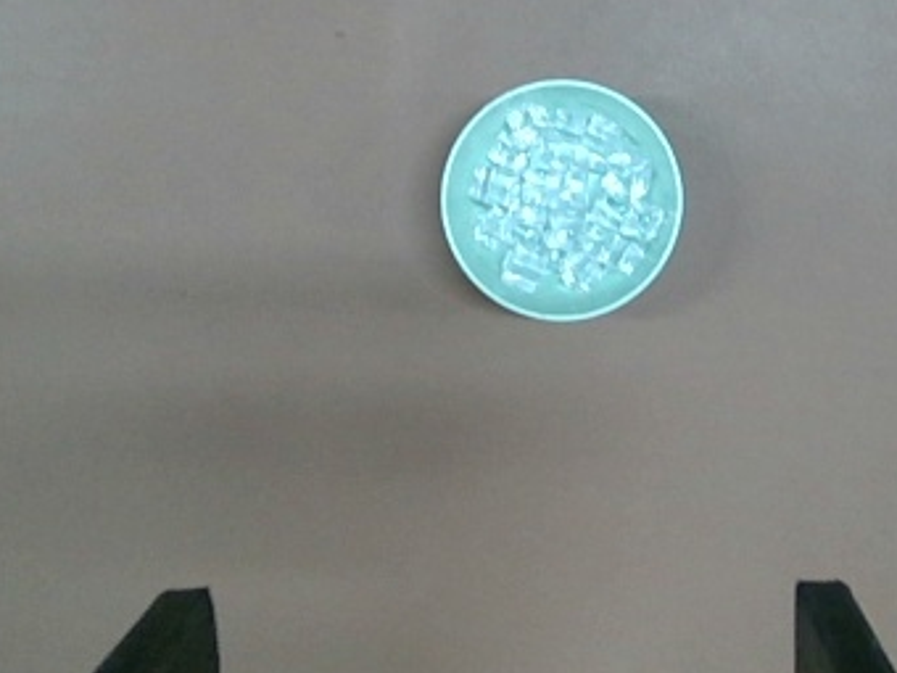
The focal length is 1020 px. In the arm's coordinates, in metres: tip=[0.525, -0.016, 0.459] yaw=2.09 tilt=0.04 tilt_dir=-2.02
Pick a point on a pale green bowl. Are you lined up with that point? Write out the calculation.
Pale green bowl: pixel (552, 302)
Going straight down, the gripper lands at: (563, 271)
Offset right in the picture: about -0.007 m
Offset up in the picture: about -0.017 m
Picture right, in the arm's axes = (cos(yaw), sin(yaw)) = (cos(2.09), sin(2.09)) = (-0.496, 0.868)
Picture up, in the arm's axes = (-sin(yaw), cos(yaw)) = (-0.868, -0.496)
Move = offset right * picture right + offset up * picture up = -0.007 * (-0.496, 0.868) + (-0.017) * (-0.868, -0.496) = (0.018, 0.002) m
New position = tip + move = (0.525, -0.016) + (0.018, 0.002) = (0.543, -0.014) m
Length of the move = sqrt(0.018^2 + 0.002^2) = 0.018 m
Lined up (within 0.02 m)? 0.018 < 0.02, so yes
